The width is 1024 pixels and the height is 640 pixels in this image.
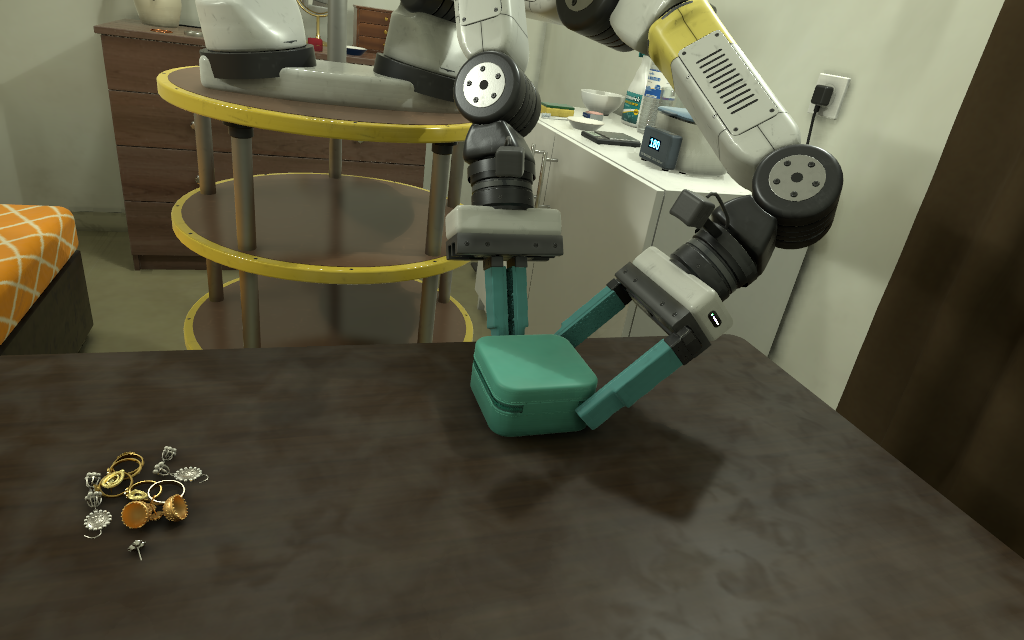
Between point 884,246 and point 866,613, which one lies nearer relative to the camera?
point 866,613

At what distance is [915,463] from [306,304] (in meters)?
1.216

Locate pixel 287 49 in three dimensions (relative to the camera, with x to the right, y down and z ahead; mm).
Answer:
(-343, -413, 944)

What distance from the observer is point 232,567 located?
0.375 metres

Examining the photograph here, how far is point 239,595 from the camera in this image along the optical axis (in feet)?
1.178

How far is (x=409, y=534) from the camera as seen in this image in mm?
418

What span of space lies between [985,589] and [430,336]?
869 millimetres

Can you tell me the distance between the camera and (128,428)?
473 mm

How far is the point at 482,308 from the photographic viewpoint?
2461mm

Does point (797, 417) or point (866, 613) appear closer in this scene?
point (866, 613)

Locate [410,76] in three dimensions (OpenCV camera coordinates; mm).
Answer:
(-162, -389, 986)

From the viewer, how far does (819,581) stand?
16.98 inches

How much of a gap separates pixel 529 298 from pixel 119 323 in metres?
1.332

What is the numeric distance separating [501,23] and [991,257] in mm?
826

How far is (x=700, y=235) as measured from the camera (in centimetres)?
55.4

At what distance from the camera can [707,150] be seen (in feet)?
4.377

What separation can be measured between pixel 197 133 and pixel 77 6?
1.728m

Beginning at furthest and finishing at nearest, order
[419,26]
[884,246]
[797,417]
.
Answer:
[884,246] → [419,26] → [797,417]

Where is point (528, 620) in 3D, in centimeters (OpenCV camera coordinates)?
(1.0, 18.1, 37.1)

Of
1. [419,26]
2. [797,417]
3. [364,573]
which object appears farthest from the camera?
[419,26]

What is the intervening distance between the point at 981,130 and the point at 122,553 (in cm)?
122.2

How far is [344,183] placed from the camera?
138.7 cm

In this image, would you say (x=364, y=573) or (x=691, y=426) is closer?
(x=364, y=573)
